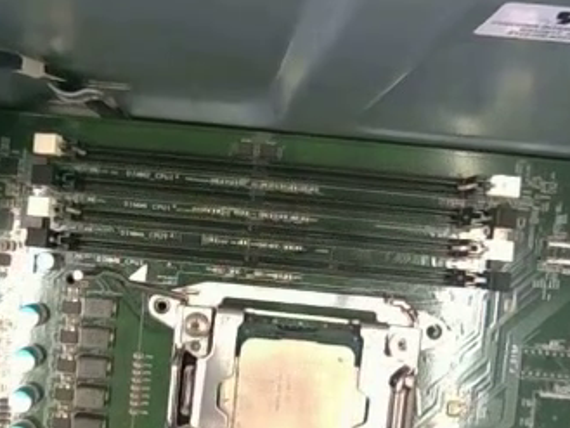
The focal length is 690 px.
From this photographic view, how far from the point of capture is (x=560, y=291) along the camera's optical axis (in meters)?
0.25

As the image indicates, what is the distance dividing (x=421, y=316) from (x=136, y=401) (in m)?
0.10

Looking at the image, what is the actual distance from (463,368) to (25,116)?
177 millimetres

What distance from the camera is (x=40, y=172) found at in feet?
0.71

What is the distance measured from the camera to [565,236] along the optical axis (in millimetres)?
256

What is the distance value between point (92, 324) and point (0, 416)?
0.05 m

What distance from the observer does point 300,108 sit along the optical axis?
0.22 meters

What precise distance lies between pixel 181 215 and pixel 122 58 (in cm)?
6.8

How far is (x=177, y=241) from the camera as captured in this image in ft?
0.78

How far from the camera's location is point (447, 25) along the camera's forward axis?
5.69 inches

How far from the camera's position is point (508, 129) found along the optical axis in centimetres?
22.9

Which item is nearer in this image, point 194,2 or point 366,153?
point 194,2

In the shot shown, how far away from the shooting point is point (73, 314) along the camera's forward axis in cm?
23.1

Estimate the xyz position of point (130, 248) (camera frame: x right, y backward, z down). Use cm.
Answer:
(-5.4, -23.5, 1.2)

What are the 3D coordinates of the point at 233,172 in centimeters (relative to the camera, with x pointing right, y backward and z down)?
(-1.9, -24.1, -1.4)

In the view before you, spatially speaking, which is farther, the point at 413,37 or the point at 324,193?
the point at 324,193

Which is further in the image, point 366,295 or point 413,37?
point 366,295

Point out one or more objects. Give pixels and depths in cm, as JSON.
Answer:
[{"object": "cpu", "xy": [298, 404], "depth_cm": 23.1}]
